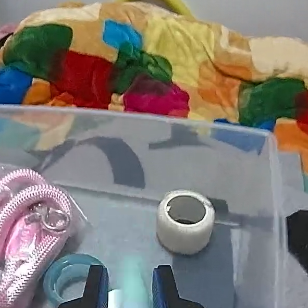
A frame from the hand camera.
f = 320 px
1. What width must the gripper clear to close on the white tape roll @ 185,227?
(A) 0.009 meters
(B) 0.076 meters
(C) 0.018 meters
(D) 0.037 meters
D
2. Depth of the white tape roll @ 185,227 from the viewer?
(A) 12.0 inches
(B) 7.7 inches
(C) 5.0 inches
B
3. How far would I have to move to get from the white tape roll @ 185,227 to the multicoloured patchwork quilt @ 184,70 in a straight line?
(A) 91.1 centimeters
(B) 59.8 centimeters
B
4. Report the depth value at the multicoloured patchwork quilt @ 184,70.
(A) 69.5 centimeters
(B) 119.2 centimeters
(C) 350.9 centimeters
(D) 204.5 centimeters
A
